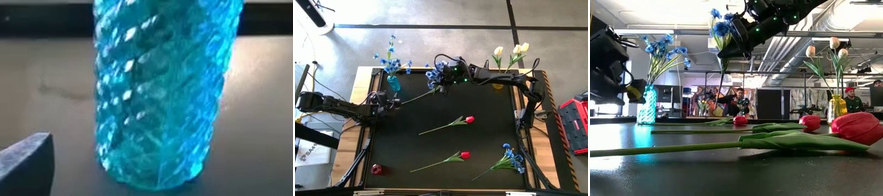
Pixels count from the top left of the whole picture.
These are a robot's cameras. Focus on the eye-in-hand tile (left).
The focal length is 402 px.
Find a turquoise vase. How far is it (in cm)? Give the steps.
Pixel: (170, 45)
Edges: (94, 24), (237, 24)
Size in the image = 237 - 94 = 143 px
Physical size: about 5.0 cm
Depth = focal length * physical size / size in the image = 402 * 5.0 / 143 = 14.1 cm
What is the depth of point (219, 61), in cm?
14.4
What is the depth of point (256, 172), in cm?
19.0
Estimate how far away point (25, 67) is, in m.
0.24
